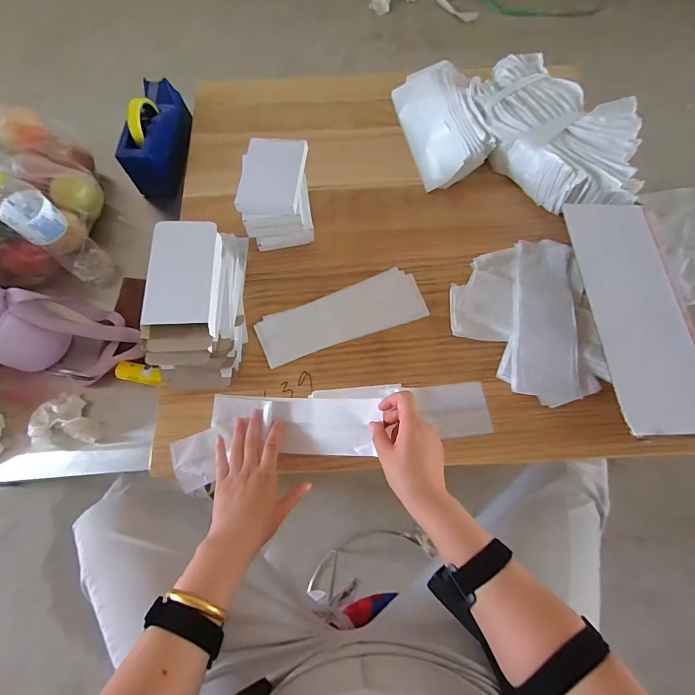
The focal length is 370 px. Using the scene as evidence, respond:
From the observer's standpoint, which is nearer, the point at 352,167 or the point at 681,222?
the point at 352,167

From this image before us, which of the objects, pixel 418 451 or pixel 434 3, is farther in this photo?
pixel 434 3

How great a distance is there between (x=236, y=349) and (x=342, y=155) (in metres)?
0.401

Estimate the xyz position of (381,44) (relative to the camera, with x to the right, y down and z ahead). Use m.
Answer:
(0.157, -1.386, 1.685)

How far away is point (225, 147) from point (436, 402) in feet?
1.972

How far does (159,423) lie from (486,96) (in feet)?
2.442

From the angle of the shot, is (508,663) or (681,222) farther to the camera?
(681,222)

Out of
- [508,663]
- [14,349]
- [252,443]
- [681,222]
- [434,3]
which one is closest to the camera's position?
[508,663]

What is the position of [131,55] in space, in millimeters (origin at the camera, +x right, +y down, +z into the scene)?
(-858, -1156, 1457)

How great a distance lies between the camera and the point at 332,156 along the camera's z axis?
2.158 feet

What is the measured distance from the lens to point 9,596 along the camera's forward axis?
92.5cm

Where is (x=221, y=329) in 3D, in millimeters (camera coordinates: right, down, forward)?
(-173, -25, 506)

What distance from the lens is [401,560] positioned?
828 millimetres

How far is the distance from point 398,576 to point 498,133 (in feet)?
2.952

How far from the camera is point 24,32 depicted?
1.642 metres

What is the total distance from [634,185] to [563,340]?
263 mm

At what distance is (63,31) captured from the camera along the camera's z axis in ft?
5.485

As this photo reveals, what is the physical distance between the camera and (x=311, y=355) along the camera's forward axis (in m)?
0.555

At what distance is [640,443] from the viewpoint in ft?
1.691

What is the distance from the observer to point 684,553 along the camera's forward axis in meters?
0.964

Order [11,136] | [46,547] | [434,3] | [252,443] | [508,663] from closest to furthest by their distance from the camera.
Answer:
1. [508,663]
2. [252,443]
3. [11,136]
4. [46,547]
5. [434,3]

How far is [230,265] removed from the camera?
53.9 cm

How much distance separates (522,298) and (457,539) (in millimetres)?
375
